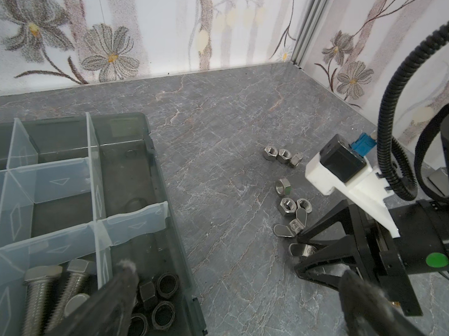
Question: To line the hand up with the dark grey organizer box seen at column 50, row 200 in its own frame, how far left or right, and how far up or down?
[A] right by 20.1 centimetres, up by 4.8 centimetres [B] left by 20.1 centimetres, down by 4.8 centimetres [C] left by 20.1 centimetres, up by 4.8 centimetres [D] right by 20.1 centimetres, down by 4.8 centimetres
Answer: B

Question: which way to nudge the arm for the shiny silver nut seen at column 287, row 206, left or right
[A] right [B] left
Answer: A

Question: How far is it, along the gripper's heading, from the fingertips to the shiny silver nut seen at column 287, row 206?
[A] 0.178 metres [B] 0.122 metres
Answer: A

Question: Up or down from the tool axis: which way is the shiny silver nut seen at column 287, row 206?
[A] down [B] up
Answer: A

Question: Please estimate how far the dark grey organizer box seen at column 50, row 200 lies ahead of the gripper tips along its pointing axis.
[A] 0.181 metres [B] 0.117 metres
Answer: B

